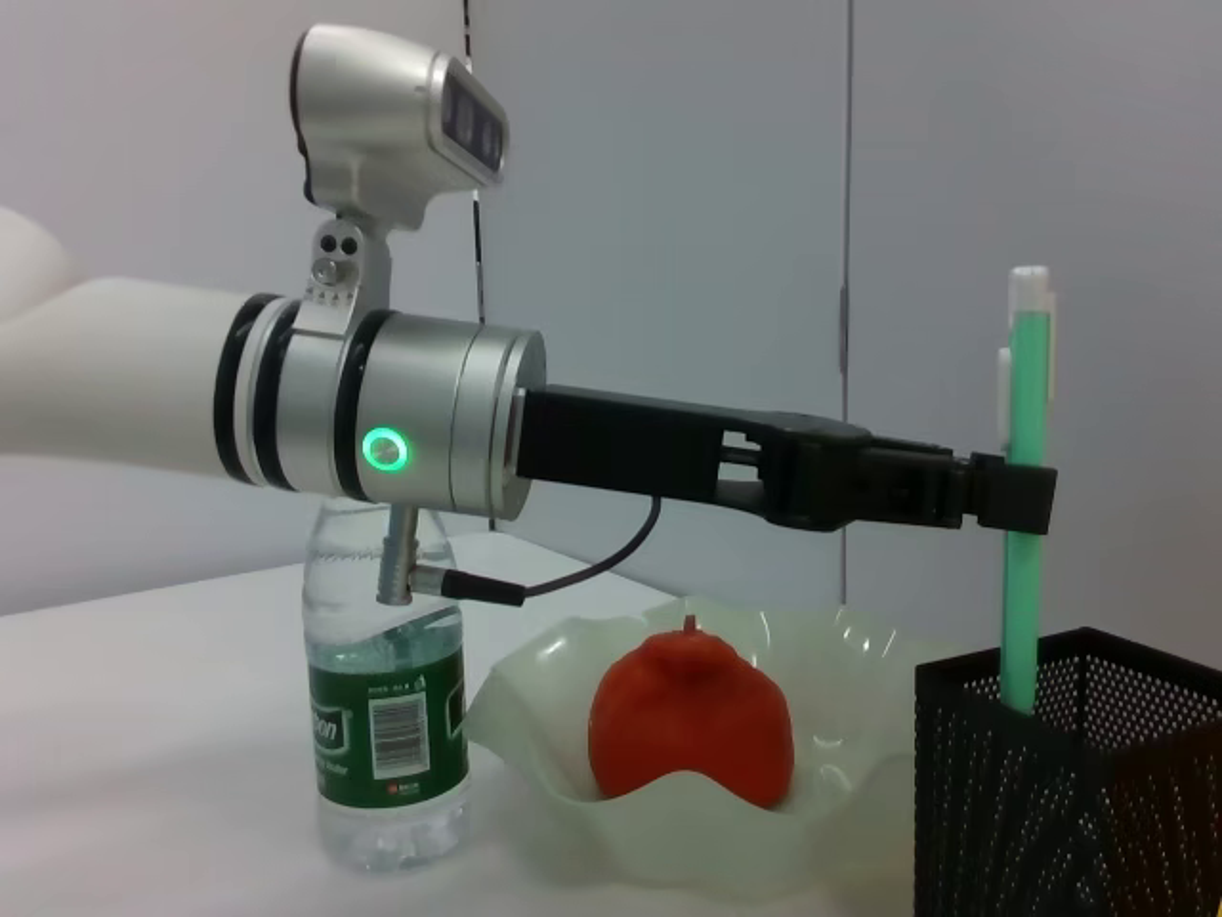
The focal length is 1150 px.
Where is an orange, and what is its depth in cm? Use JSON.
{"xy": [690, 723], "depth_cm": 46.3}
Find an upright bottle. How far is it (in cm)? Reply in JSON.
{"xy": [386, 719], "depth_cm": 43.0}
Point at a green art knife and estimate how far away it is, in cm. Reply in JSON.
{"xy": [1032, 392], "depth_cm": 32.4}
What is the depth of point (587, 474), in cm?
32.8
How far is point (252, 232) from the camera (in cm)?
84.8
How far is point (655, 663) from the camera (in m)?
0.480
